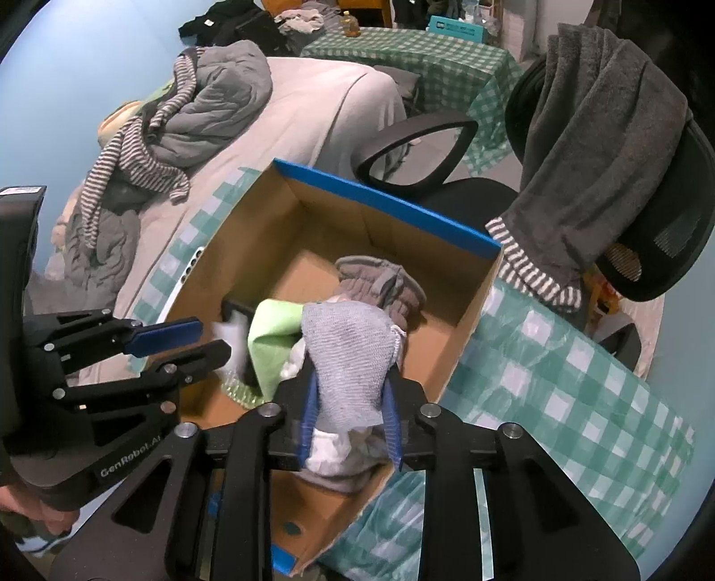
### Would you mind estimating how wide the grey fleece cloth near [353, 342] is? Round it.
3 cm

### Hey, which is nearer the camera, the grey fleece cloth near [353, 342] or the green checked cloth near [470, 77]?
The grey fleece cloth

